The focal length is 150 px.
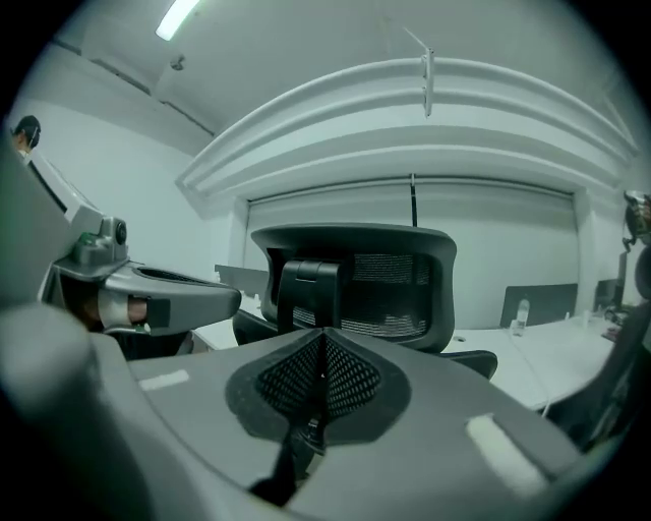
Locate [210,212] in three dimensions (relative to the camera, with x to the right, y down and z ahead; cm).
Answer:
(-161.4, -62.5, 180.1)

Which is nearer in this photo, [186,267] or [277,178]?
[277,178]

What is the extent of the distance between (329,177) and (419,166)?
0.70 m

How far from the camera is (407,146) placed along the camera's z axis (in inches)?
33.92

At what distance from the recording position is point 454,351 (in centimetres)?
48.7

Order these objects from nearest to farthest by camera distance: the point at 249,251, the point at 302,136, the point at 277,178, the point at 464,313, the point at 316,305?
1. the point at 316,305
2. the point at 464,313
3. the point at 302,136
4. the point at 277,178
5. the point at 249,251

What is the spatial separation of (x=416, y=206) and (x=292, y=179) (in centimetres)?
103.6

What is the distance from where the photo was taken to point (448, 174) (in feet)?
2.83

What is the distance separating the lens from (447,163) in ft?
2.55

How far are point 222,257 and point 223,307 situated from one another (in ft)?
6.10

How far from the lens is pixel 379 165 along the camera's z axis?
96.7 cm

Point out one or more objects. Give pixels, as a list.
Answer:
- headrest (377, 281)

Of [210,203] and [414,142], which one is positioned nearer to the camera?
[414,142]

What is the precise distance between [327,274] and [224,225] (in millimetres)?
1940

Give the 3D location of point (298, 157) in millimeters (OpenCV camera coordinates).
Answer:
(-232, -844, 1158)

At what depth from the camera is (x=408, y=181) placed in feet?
3.27

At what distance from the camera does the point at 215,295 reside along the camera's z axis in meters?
0.09

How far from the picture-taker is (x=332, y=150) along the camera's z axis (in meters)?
1.05
